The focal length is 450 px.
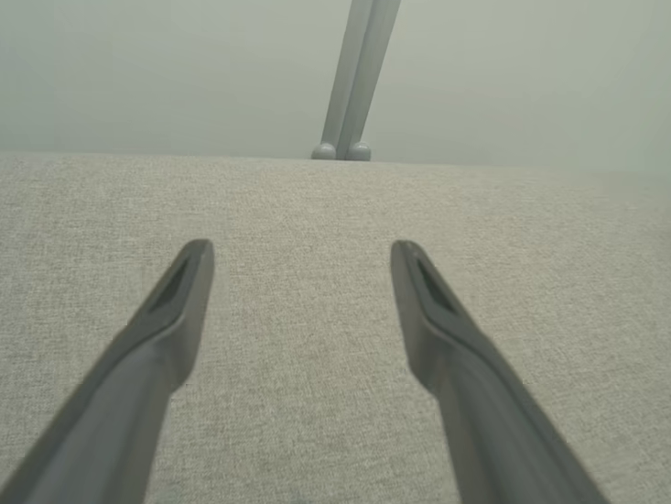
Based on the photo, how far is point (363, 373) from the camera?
213 mm

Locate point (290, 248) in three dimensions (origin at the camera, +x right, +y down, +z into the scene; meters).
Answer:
(-0.027, -0.002, 0.272)

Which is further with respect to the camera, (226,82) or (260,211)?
(226,82)

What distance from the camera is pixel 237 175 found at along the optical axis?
344 millimetres

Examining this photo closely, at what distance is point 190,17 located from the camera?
52.8 centimetres

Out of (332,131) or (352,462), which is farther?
(332,131)

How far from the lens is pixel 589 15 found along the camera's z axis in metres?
0.719

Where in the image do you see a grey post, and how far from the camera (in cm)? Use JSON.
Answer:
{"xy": [367, 33], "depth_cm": 62.0}

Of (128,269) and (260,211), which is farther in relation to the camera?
(260,211)

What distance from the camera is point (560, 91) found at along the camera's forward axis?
31.38 inches

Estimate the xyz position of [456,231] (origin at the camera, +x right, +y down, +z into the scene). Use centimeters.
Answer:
(8.6, -1.6, 33.1)

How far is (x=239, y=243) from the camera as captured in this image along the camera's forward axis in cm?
26.5

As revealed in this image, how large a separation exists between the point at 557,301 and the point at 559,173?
26.0cm

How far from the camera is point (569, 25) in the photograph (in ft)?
2.355

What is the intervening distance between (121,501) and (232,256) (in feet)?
0.655

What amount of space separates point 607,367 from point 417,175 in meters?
0.220

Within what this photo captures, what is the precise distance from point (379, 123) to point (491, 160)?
25.2 centimetres

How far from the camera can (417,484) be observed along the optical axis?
181mm
